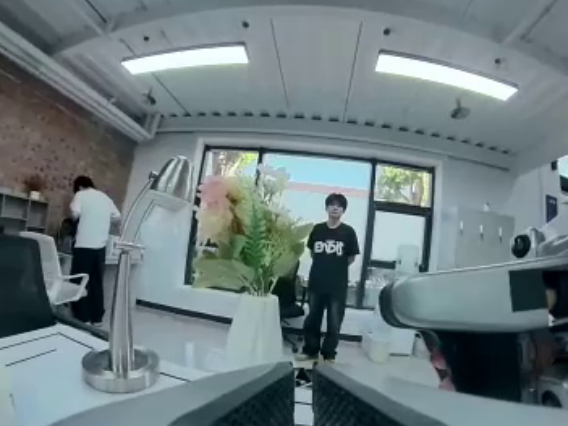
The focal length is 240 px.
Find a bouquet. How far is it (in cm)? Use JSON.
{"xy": [251, 242], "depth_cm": 25.4}
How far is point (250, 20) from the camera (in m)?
1.565
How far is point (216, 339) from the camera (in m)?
2.558
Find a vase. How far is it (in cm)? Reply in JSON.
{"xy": [254, 337], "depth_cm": 25.6}
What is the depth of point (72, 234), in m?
1.969
